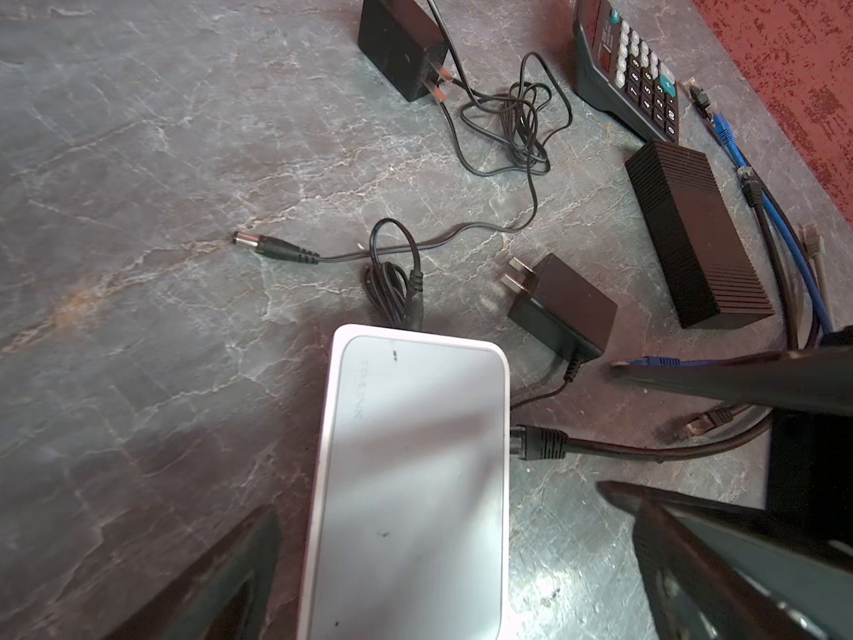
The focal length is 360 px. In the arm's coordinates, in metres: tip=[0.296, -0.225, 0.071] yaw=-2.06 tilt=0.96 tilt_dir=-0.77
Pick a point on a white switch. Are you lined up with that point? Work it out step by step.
White switch: at (413, 476)
Going straight down, the gripper lands at: (416, 520)
Offset right in the picture ≈ -0.002 m
Offset up in the picture ≈ 0.012 m
Picture right, in the arm's axes = (cos(yaw), sin(yaw)) = (cos(-2.06), sin(-2.06)) = (-0.470, -0.883)
Picture up, in the arm's axes = (-sin(yaw), cos(yaw)) = (0.883, -0.470)
Move = offset right × picture right + offset up × picture up = -0.002 × (-0.470, -0.883) + 0.012 × (0.883, -0.470) = (0.012, -0.004) m
Goal = tip + move = (0.296, -0.225) + (0.012, -0.004) = (0.308, -0.229) m
Distance to move = √(0.012² + (-0.004)²) = 0.013 m
Lined up (within 0.02 m)? 0.013 < 0.02, so yes
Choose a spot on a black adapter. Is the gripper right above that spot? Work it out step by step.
Black adapter: at (563, 310)
Going straight down, the gripper lands at: (416, 520)
Offset right in the picture ≈ 0.076 m
Offset up in the picture ≈ 0.088 m
Picture right, in the arm's axes = (cos(yaw), sin(yaw)) = (cos(-2.06), sin(-2.06)) = (-0.470, -0.883)
Picture up, in the arm's axes = (-sin(yaw), cos(yaw)) = (0.883, -0.470)
Move = offset right × picture right + offset up × picture up = 0.076 × (-0.470, -0.883) + 0.088 × (0.883, -0.470) = (0.042, -0.108) m
Goal = tip + move = (0.296, -0.225) + (0.042, -0.108) = (0.338, -0.333) m
Distance to move = √(0.042² + (-0.108)²) = 0.116 m
Lined up (within 0.02 m)? 0.116 ≥ 0.02, so no
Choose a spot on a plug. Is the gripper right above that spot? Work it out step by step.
Plug: at (537, 443)
Going straight down, the gripper lands at: (416, 520)
Offset right in the picture ≈ 0.053 m
Offset up in the picture ≈ 0.025 m
Picture right, in the arm's axes = (cos(yaw), sin(yaw)) = (cos(-2.06), sin(-2.06)) = (-0.470, -0.883)
Picture up, in the arm's axes = (-sin(yaw), cos(yaw)) = (0.883, -0.470)
Move = offset right × picture right + offset up × picture up = 0.053 × (-0.470, -0.883) + 0.025 × (0.883, -0.470) = (-0.003, -0.059) m
Goal = tip + move = (0.296, -0.225) + (-0.003, -0.059) = (0.293, -0.284) m
Distance to move = √((-0.003)² + (-0.059)²) = 0.059 m
Lined up (within 0.02 m)? 0.059 ≥ 0.02, so no
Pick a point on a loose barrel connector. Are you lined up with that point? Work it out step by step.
Loose barrel connector: at (274, 249)
Going straight down, the gripper lands at: (416, 520)
Offset right in the picture ≈ -0.063 m
Offset up in the picture ≈ 0.100 m
Picture right, in the arm's axes = (cos(yaw), sin(yaw)) = (cos(-2.06), sin(-2.06)) = (-0.470, -0.883)
Picture up, in the arm's axes = (-sin(yaw), cos(yaw)) = (0.883, -0.470)
Move = offset right × picture right + offset up × picture up = -0.063 × (-0.470, -0.883) + 0.100 × (0.883, -0.470) = (0.118, 0.009) m
Goal = tip + move = (0.296, -0.225) + (0.118, 0.009) = (0.414, -0.216) m
Distance to move = √(0.118² + 0.009²) = 0.118 m
Lined up (within 0.02 m)? 0.118 ≥ 0.02, so no
